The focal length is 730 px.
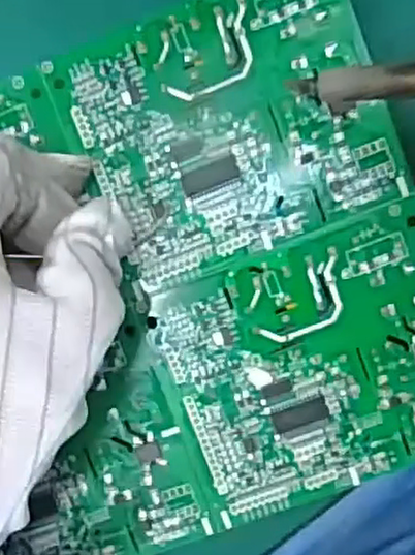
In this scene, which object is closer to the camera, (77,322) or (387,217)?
(77,322)

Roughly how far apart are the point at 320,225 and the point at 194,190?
0.139ft

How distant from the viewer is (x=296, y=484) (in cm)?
24.2

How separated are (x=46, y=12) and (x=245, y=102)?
8.4 cm

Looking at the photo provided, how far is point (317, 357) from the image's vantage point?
0.242 m

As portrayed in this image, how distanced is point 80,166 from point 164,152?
0.096ft

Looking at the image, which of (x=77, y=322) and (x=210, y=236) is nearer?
(x=77, y=322)

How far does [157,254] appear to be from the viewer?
0.244m

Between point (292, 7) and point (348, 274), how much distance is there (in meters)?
0.085

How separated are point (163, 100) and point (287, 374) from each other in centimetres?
9.8

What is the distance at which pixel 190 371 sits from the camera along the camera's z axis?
0.797ft

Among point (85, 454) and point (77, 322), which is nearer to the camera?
point (77, 322)

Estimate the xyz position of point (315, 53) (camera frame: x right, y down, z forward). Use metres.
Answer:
(0.033, -0.069, 0.244)

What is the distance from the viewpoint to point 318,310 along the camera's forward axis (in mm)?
242

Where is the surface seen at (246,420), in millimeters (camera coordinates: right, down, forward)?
(13, 48, 242)

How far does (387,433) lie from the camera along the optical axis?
0.242m

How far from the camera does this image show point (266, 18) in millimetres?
244

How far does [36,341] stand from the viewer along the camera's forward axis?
18.2cm

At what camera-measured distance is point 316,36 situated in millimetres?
244

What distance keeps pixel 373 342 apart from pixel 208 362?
5.4cm

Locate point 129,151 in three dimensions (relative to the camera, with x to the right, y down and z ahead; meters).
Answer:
(-0.026, -0.041, 0.244)
